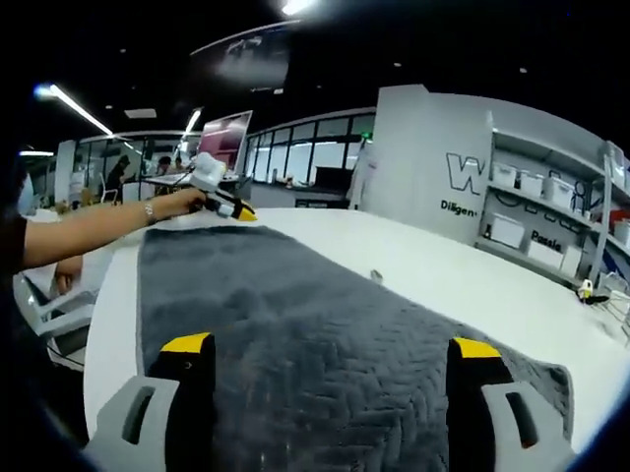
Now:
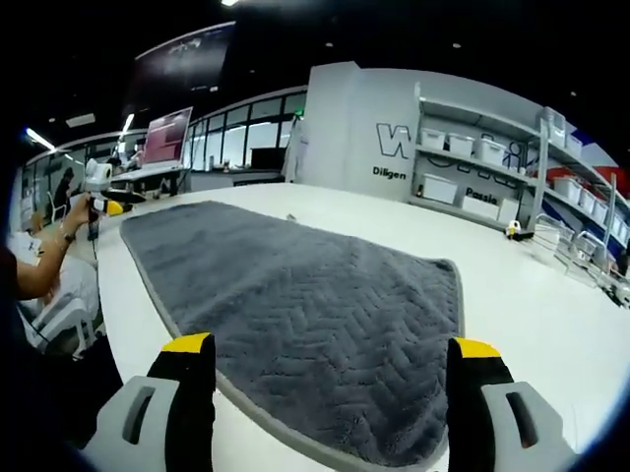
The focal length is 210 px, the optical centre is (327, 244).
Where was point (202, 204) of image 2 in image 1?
[254, 230]
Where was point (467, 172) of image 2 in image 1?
[534, 213]
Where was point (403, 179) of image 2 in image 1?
[471, 216]
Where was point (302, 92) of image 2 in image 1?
[370, 114]
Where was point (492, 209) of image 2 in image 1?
[556, 257]
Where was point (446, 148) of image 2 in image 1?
[516, 186]
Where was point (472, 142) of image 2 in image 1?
[542, 180]
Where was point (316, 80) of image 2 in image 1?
[384, 102]
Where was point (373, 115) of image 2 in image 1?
[443, 144]
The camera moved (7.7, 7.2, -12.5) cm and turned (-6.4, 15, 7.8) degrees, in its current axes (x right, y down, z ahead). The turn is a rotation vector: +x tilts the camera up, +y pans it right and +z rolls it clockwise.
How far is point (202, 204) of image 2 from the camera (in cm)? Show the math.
In image 1: (254, 230)
Lens distortion: too large to triangulate
Estimated depth ≈ 54.9 cm
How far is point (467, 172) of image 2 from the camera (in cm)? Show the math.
In image 1: (534, 213)
Lens distortion: too large to triangulate
Estimated depth ≈ 209.0 cm
